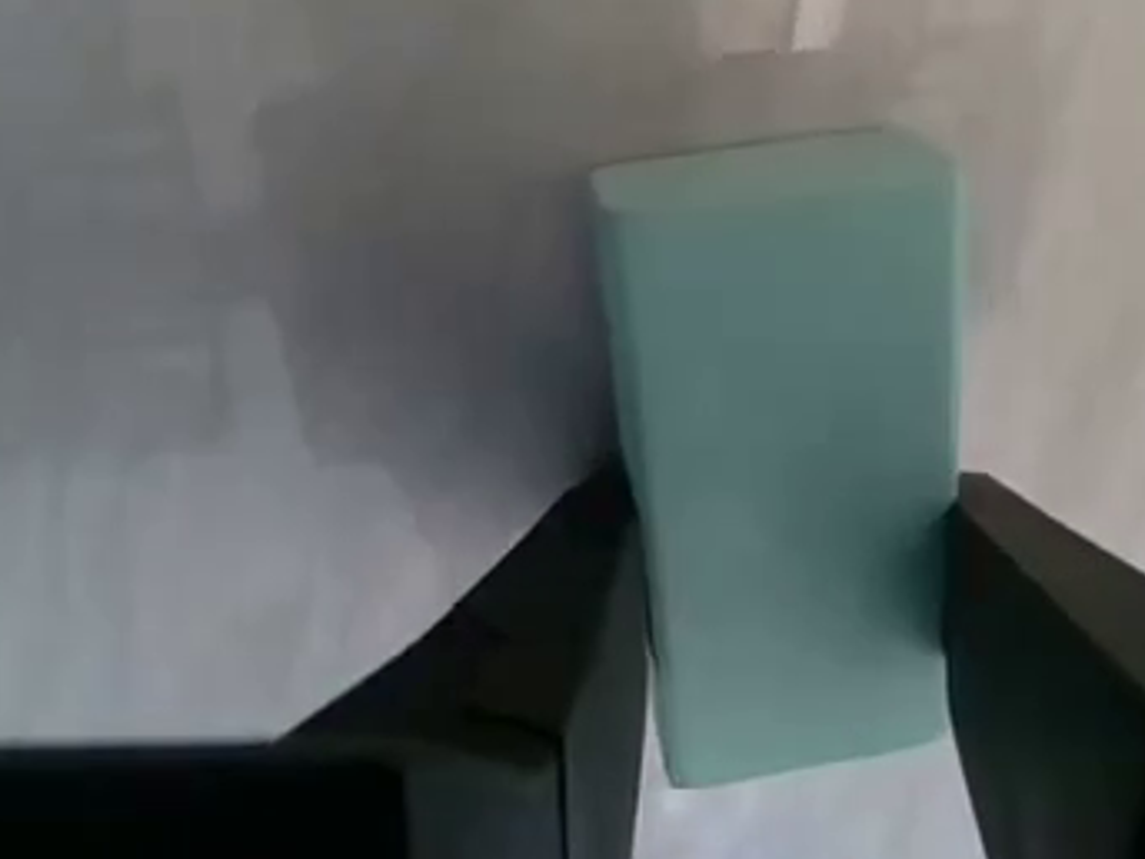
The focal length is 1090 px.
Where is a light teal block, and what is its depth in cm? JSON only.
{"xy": [783, 261], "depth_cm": 8.5}
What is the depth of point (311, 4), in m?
0.085
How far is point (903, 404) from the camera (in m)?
0.090
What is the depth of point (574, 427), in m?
0.105
